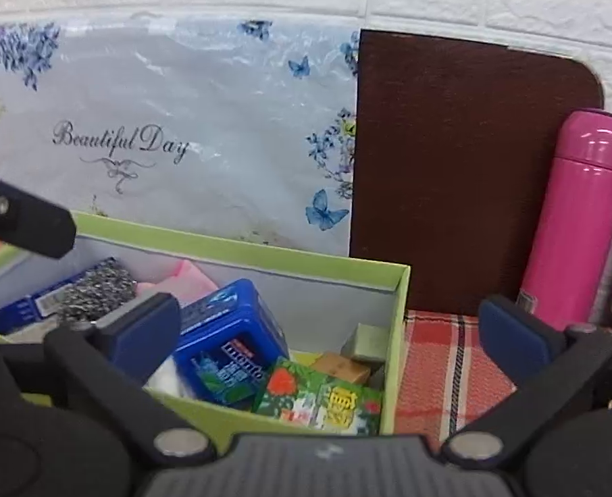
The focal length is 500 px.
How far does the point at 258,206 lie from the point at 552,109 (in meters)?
0.274

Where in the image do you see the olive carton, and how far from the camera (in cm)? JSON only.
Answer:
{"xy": [371, 340], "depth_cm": 30.7}

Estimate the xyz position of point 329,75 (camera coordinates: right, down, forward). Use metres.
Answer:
(0.019, -0.144, 0.403)

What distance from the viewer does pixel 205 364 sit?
0.894 feet

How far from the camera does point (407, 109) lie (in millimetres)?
399

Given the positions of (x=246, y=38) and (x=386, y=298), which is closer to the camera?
(x=386, y=298)

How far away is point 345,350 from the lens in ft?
1.079

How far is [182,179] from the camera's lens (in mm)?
470

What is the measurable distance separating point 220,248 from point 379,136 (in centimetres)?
16.4

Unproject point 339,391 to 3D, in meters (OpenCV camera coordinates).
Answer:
(0.017, 0.076, 0.259)

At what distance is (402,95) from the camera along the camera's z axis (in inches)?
15.59

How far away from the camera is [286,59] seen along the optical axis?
1.332ft

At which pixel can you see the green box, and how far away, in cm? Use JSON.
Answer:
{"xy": [245, 251], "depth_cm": 35.6}

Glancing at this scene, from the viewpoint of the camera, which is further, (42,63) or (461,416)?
(42,63)

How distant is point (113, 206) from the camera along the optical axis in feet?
1.654

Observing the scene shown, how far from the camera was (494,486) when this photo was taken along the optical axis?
5.2 cm

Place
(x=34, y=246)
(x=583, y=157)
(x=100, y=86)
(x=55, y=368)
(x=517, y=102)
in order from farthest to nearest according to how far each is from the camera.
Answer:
(x=100, y=86), (x=517, y=102), (x=583, y=157), (x=34, y=246), (x=55, y=368)

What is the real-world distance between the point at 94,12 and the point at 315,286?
14.54 inches

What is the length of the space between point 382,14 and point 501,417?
1.314 feet
